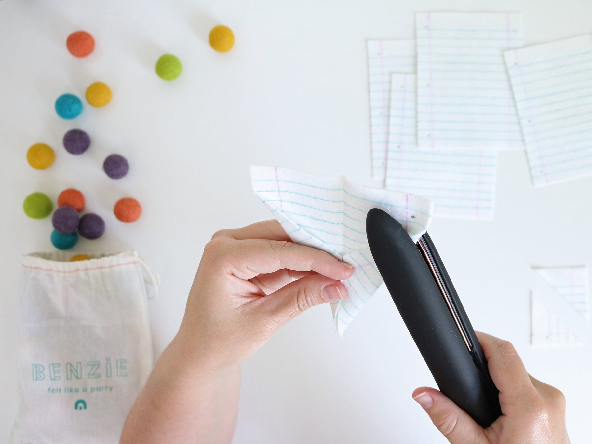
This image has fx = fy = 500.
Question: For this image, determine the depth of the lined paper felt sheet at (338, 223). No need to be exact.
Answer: Somewhere near 14 inches.

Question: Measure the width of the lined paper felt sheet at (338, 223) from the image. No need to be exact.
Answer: Somewhere near 3 inches.

